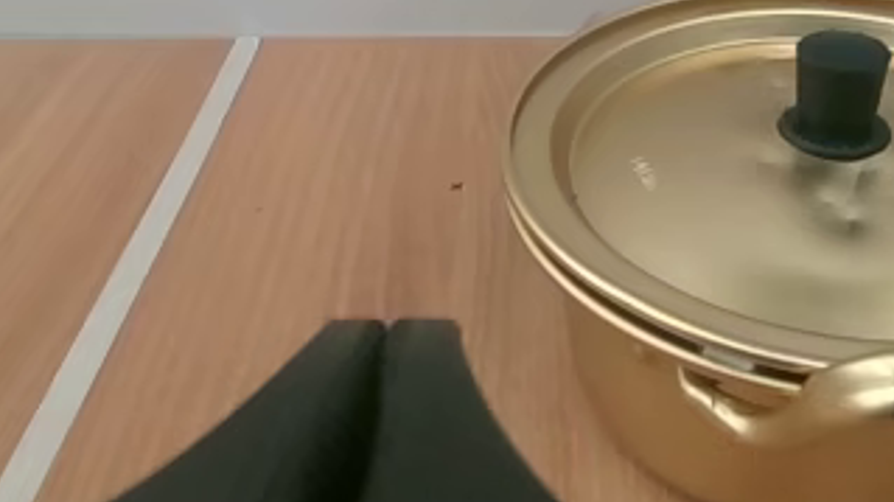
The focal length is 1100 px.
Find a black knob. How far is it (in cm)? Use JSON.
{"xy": [833, 124], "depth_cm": 26.8}
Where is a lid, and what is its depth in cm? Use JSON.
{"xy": [802, 178], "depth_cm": 26.2}
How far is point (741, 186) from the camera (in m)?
0.263
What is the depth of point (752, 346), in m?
0.217
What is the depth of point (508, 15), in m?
0.490
